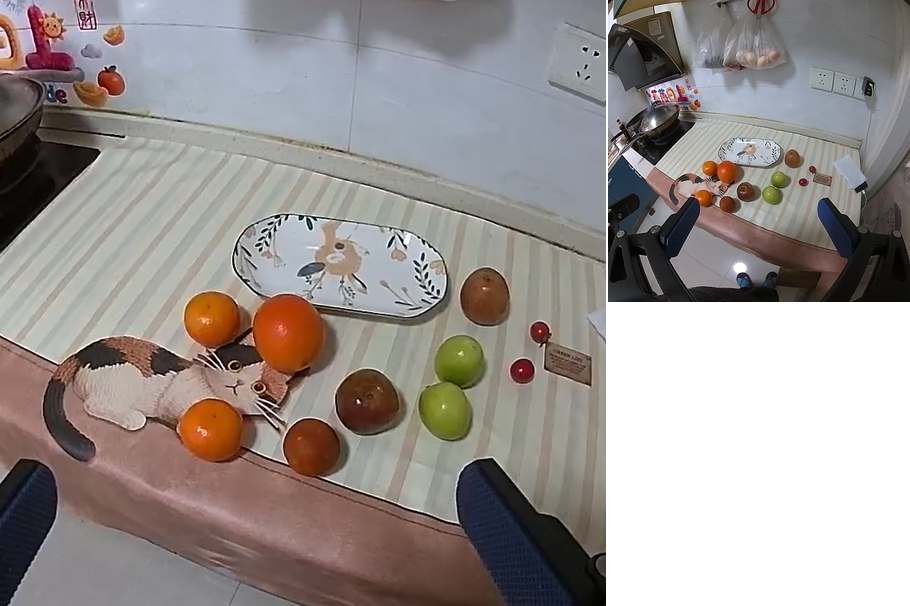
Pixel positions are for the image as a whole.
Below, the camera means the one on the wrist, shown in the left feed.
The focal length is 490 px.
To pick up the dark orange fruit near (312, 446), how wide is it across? 2.4 in
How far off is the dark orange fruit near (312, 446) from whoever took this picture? 17.6 in
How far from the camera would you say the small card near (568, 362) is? 21.3 in
